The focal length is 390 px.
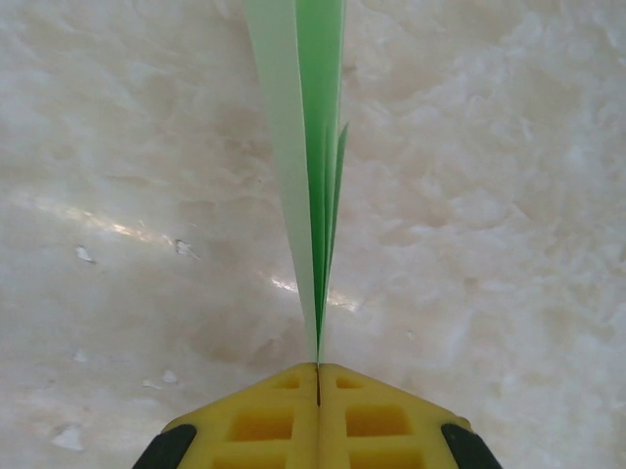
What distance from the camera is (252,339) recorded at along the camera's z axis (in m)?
0.23

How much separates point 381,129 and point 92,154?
0.17m

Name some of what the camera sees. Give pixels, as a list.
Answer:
- paper plane [311,147]

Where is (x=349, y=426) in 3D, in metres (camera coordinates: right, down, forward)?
(0.007, 0.035, 0.072)

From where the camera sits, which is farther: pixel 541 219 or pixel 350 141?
pixel 541 219

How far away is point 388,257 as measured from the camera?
25.3 centimetres

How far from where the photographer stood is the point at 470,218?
0.27m

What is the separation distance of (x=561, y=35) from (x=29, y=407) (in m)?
0.43

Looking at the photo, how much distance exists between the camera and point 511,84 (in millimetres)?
284

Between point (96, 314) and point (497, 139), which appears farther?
point (497, 139)

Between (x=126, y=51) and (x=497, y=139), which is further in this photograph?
(x=497, y=139)

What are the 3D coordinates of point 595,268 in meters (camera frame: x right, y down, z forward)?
(0.223, 0.023, 0.301)

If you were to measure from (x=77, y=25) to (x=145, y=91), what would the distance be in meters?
0.05

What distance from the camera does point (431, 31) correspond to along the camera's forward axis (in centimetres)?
26.7

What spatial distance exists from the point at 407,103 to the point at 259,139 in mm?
105

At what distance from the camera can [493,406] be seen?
0.893 ft

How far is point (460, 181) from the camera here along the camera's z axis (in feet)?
0.89

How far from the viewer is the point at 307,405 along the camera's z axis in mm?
70
